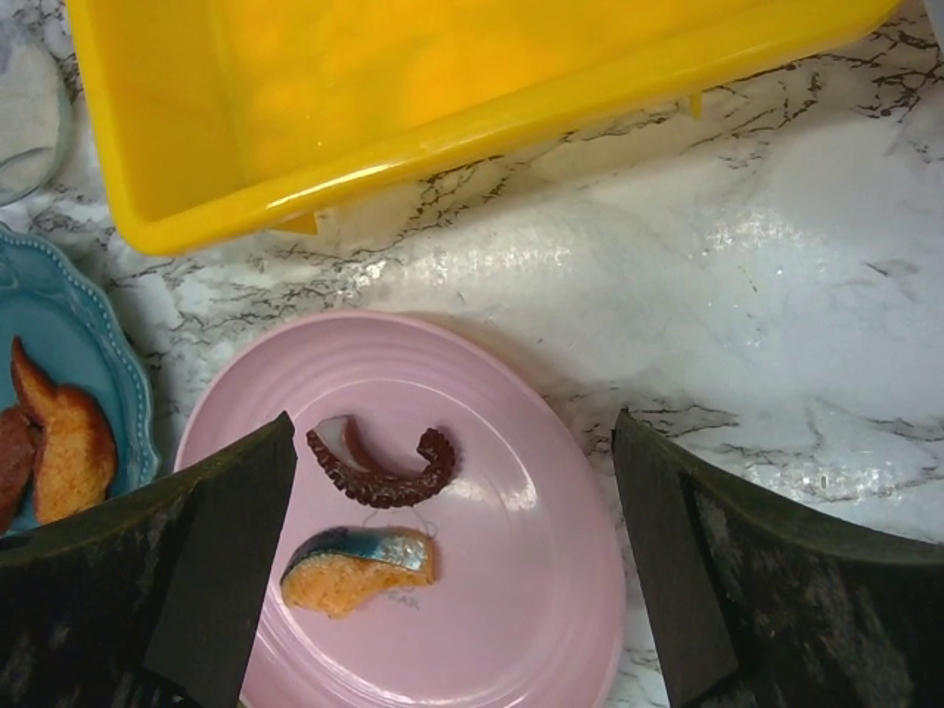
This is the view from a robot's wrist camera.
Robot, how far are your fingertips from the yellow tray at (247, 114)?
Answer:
189 mm
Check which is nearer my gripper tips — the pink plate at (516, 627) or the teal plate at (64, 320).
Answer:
The pink plate
